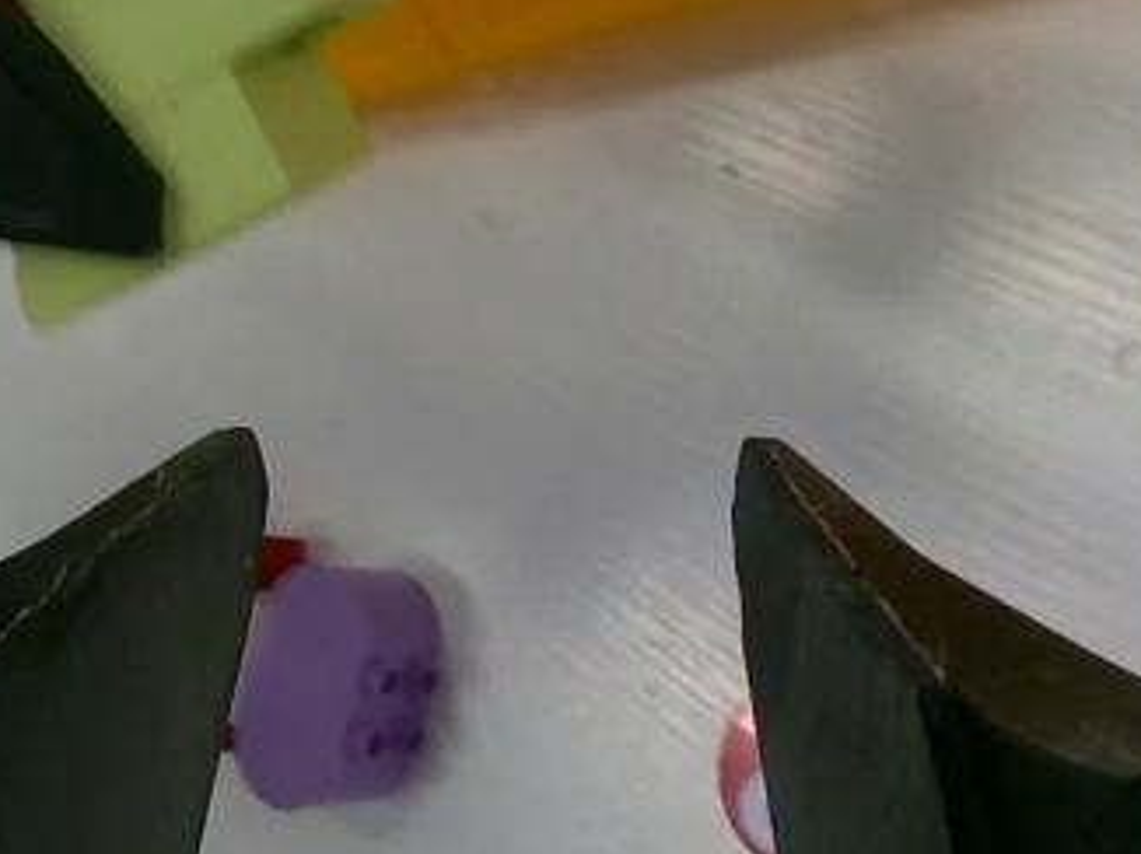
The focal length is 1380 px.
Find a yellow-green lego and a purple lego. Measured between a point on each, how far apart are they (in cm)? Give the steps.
Yellow-green lego: pixel (190, 22), depth ~ 18.1 cm
Purple lego: pixel (348, 642), depth ~ 35.2 cm
Gap in the image plane ~ 12.5 cm
Depth gap = 35.2 - 18.1 = 17.1 cm
Total distance = sqrt(gap in the image plane**2 + depth gap**2) = sqrt(12.5**2 + 17.1**2) = 21.2 cm
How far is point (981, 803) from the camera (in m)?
0.06
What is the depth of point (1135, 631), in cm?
27.9
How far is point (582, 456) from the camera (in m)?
0.36
